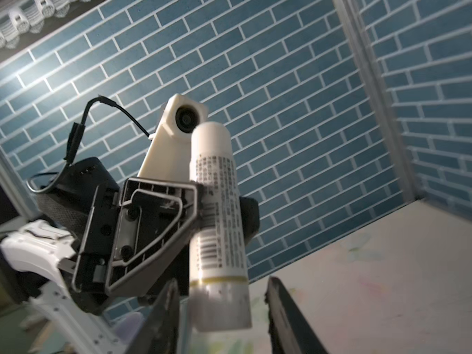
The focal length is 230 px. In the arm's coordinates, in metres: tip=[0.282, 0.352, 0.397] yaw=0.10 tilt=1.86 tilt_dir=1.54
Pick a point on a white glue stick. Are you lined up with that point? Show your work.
White glue stick: at (218, 226)
Where the gripper would land, going straight down: (217, 290)
Error right in the picture ≈ 0.008 m
Error up in the picture ≈ 0.012 m
Picture right, in the arm's axes = (cos(yaw), sin(yaw)) = (cos(0.10), sin(0.10)) = (0.995, 0.100)
Picture up, in the arm's axes = (-sin(yaw), cos(yaw)) = (-0.100, 0.995)
Move = error right · picture right + error up · picture up = 0.008 · (0.995, 0.100) + 0.012 · (-0.100, 0.995) = (0.007, 0.013) m
New position = tip + move = (0.282, 0.352) + (0.007, 0.013) = (0.289, 0.365) m
Length of the move = √(0.007² + 0.013²) = 0.015 m
Lined up (within 0.02 m)? 0.015 < 0.02, so yes
